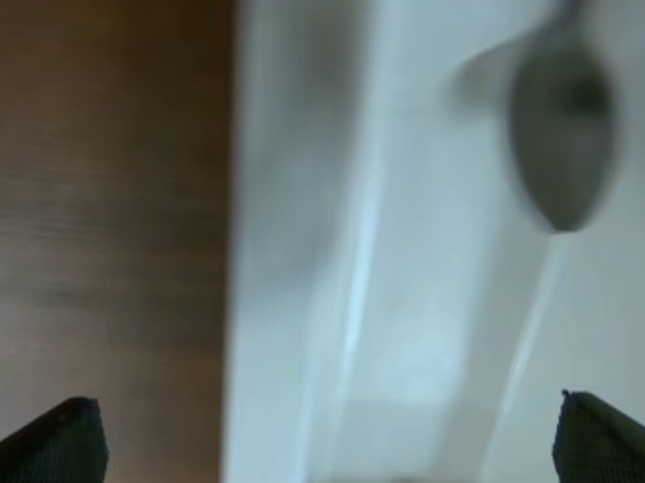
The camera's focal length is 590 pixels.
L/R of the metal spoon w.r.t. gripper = right
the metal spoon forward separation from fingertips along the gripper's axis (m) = 0.06
